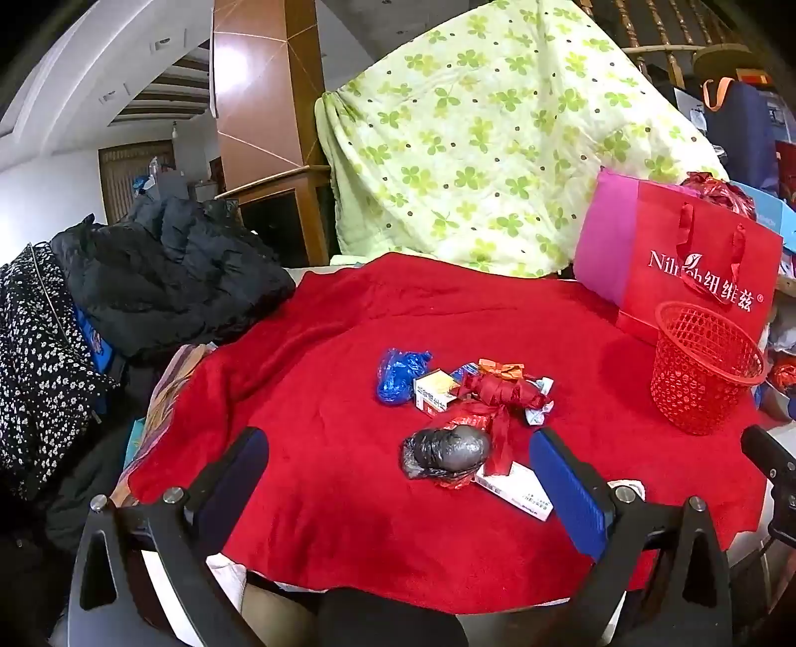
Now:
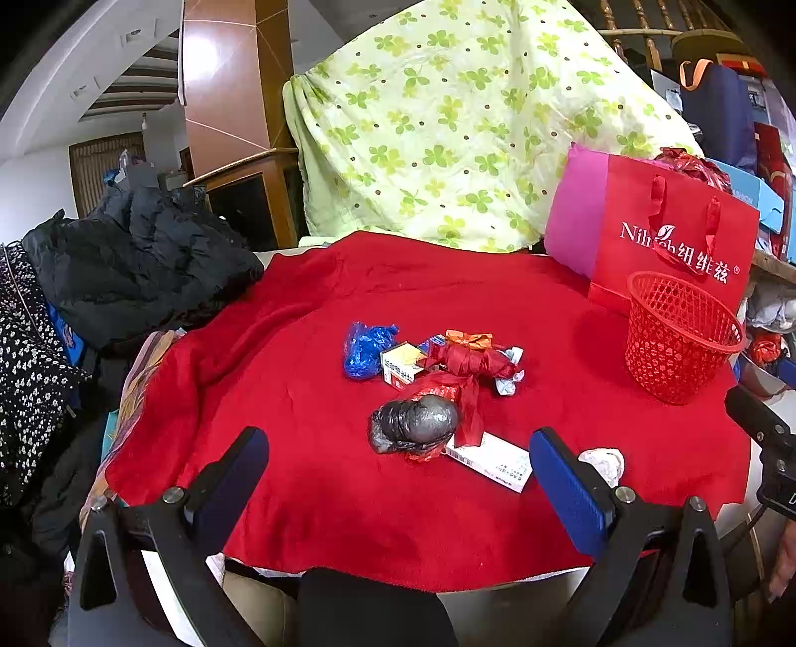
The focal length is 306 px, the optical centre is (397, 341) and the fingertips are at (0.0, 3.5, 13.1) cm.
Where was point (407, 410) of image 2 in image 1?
[441, 439]
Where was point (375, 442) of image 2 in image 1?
[407, 468]
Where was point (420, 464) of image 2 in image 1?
[450, 491]
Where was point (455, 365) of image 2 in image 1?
[487, 394]
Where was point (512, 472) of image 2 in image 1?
[538, 501]
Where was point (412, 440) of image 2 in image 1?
[443, 468]
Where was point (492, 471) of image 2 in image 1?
[519, 500]
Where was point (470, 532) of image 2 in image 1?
[495, 558]
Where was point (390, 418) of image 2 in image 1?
[423, 446]
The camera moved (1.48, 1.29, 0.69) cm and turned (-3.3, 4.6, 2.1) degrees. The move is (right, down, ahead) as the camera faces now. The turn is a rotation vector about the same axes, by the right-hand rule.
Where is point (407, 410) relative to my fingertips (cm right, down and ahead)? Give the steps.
Same point in image 1: (441, 439)
Lens distortion: too large to triangulate
Estimated depth: about 31.8 cm
Right of the camera = (x - centre x) * depth / focal length = (407 - 397) * 31.8 / 306 = 1.0 cm
Down from the camera = (y - centre y) * depth / focal length = (410 - 341) * 31.8 / 306 = 7.2 cm
From the fingertips = (right, down, depth) - fingertips = (1.0, 7.2, 31.8) - (0.0, 3.5, 13.1) = (1.0, 3.7, 18.7) cm
Is that point where the fingertips would close? no
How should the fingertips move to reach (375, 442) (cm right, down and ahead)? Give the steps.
Same point in image 1: (407, 468)
Lens distortion: too large to triangulate
Estimated depth: about 34.7 cm
Right of the camera: about -2.6 cm
Down from the camera: about 11.9 cm
From the fingertips = (right, down, depth) - fingertips = (-2.6, 11.9, 34.7) - (0.0, 3.5, 13.1) = (-2.6, 8.4, 21.6) cm
Is that point where the fingertips would close? no
